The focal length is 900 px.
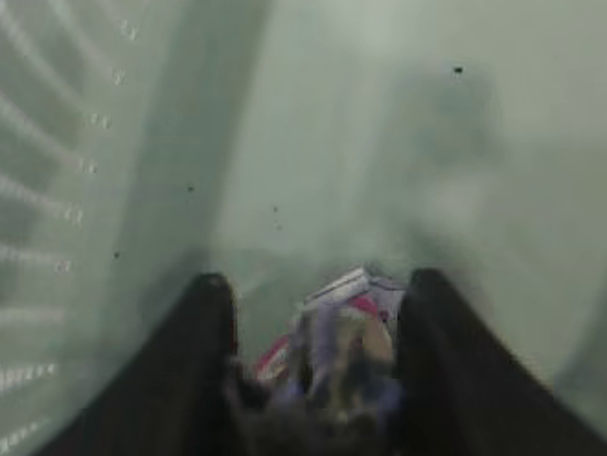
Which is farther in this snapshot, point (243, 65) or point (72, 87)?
point (243, 65)

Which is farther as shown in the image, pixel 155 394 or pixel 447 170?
pixel 447 170

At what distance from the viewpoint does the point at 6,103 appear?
0.140 meters

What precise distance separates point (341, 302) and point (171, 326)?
0.347 ft

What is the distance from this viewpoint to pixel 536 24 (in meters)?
0.226

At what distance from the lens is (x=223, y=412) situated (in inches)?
4.13

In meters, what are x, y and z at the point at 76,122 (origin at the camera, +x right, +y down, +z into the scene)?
(-0.046, -0.021, 0.181)

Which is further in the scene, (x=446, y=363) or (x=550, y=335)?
(x=550, y=335)

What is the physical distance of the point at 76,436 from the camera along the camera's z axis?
0.084 meters

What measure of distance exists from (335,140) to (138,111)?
4.7 centimetres

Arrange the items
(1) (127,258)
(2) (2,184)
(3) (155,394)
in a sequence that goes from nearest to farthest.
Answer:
(3) (155,394) → (2) (2,184) → (1) (127,258)

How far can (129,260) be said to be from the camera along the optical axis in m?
0.205

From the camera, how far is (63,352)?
0.193 metres

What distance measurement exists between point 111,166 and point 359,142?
5.9cm

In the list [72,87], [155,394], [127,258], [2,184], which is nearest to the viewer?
[155,394]

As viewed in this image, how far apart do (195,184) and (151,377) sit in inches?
4.73

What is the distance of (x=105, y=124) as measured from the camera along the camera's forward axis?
202 mm

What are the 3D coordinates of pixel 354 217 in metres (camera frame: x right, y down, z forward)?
(0.012, -0.002, 0.215)

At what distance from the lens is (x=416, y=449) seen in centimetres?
10.9

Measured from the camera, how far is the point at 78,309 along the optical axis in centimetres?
19.7

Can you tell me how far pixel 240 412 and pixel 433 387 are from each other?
0.022m

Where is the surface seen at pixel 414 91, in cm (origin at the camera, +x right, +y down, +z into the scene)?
(2.7, -3.4, 22.0)

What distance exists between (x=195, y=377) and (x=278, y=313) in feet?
0.385
